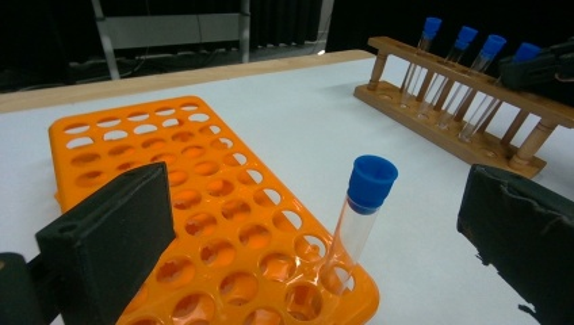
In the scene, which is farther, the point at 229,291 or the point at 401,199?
the point at 401,199

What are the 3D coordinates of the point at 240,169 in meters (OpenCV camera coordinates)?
(-0.032, 0.005, 0.209)

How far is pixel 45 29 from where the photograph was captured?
1.247 metres

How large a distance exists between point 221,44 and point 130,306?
228.2 centimetres

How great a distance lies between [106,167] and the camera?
7.75 inches

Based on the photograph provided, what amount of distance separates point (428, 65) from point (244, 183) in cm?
26.9

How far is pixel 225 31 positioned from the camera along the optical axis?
1754 mm

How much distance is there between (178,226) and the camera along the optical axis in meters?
0.165

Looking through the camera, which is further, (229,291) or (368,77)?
(368,77)

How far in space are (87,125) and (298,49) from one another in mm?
2458

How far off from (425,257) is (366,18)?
4.303 feet

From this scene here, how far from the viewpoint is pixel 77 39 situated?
1724mm

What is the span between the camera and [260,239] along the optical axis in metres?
0.171

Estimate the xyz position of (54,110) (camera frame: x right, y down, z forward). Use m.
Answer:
(-0.259, -0.058, 0.326)

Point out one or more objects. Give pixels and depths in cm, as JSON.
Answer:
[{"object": "orange tube rack", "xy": [205, 203], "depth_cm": 18.0}, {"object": "blue cap", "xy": [371, 183], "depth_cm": 10.4}]

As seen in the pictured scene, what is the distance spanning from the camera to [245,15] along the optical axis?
168.3 centimetres

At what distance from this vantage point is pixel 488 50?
11.53 inches

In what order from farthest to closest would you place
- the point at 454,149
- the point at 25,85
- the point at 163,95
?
the point at 25,85
the point at 163,95
the point at 454,149
